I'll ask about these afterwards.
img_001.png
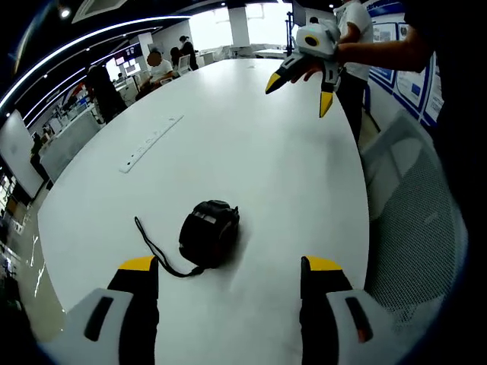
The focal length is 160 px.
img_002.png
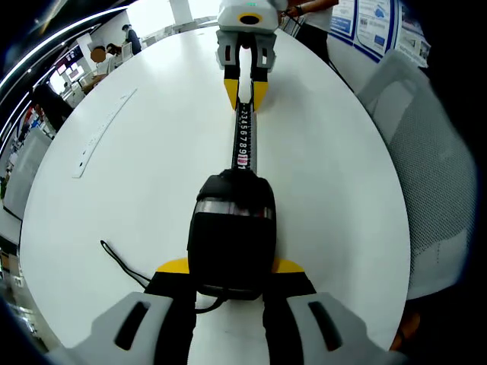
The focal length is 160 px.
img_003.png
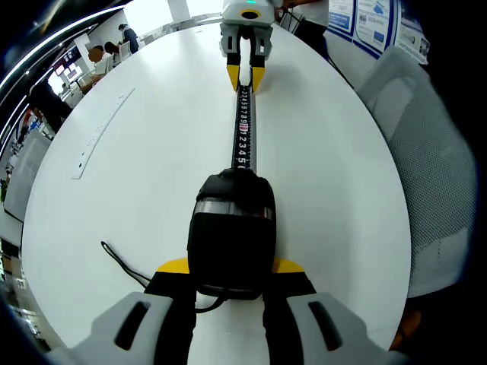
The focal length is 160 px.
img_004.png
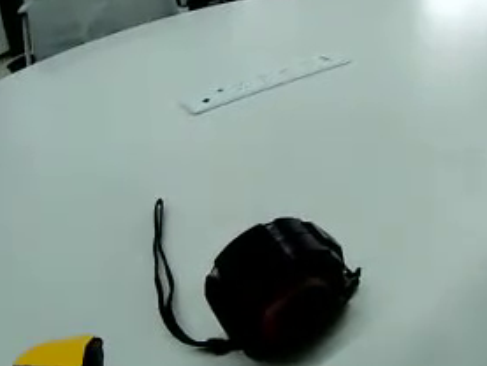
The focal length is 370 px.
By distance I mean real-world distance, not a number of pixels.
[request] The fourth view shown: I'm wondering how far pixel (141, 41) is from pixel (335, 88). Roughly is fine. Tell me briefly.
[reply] 53 centimeters
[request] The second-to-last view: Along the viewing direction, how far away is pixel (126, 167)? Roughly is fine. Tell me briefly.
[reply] 21 centimeters or so.
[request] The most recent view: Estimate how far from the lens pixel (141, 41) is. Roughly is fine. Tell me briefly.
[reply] Estimated at 83 centimeters.
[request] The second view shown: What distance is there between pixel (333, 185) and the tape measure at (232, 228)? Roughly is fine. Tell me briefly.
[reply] Approximately 15 centimeters.
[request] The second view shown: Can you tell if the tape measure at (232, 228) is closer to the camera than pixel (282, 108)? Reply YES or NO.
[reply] YES
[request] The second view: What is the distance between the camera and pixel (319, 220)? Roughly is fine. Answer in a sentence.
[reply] I'd estimate 15 centimeters.
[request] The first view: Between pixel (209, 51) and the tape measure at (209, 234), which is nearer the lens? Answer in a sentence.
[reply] The tape measure at (209, 234) is closer.
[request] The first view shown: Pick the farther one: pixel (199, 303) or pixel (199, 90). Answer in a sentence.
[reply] That would be pixel (199, 90).
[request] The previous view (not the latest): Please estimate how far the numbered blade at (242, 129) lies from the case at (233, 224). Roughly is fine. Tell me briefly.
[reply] Best guess: 16 centimeters.
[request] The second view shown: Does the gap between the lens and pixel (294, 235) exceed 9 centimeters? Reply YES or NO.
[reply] YES
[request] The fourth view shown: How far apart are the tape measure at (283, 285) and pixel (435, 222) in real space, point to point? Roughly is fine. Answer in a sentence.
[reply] It comes to 19 centimeters.
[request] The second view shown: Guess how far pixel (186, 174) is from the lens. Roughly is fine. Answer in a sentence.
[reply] Its depth is about 19 centimeters.
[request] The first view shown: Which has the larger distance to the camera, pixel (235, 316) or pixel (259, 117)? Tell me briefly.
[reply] Pixel (259, 117).
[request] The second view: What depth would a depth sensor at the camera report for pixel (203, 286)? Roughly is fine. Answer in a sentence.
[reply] It's roughly 8 centimeters from the lens.
